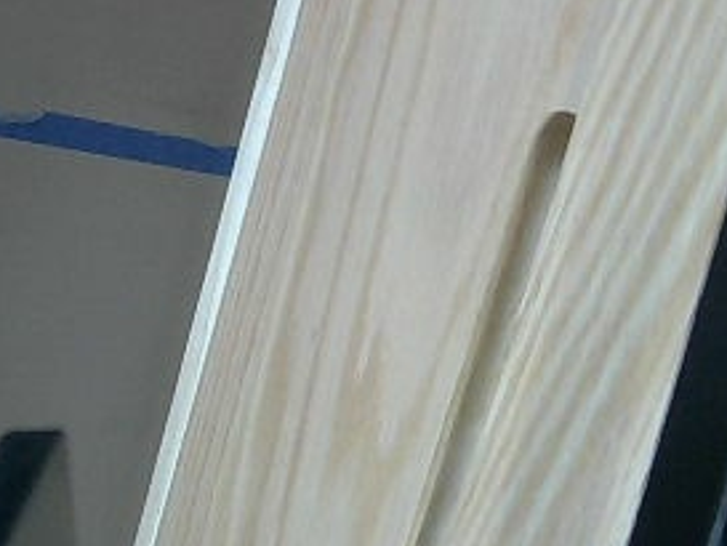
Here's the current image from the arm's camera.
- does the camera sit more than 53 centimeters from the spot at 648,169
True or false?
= False
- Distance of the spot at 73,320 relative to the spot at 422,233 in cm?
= 14.3
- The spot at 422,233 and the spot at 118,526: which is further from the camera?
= spot at 118,526
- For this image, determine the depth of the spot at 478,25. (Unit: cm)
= 27.6
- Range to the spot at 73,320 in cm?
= 38.4
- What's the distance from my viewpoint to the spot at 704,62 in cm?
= 20.7
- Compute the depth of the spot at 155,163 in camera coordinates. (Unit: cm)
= 37.8
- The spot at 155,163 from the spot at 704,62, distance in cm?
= 20.9
